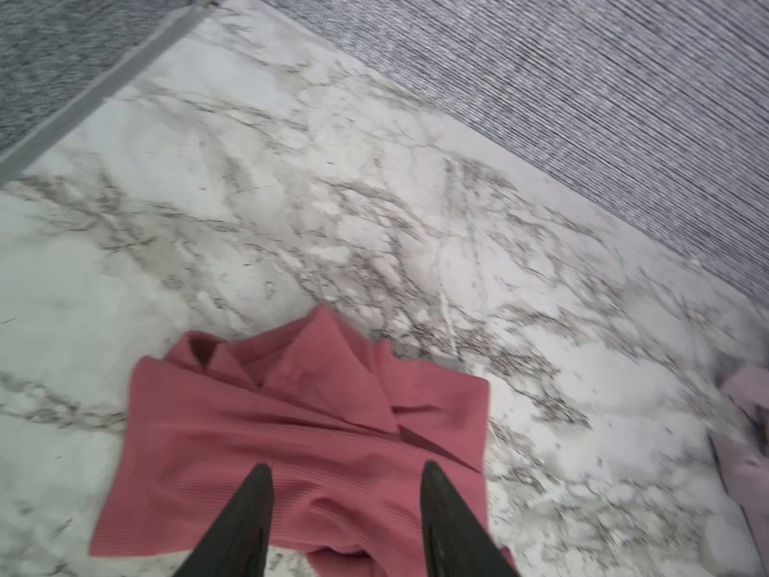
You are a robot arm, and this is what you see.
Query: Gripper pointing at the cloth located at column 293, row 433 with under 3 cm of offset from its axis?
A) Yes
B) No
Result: B
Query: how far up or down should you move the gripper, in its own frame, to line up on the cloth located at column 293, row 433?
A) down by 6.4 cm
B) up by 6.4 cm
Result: A
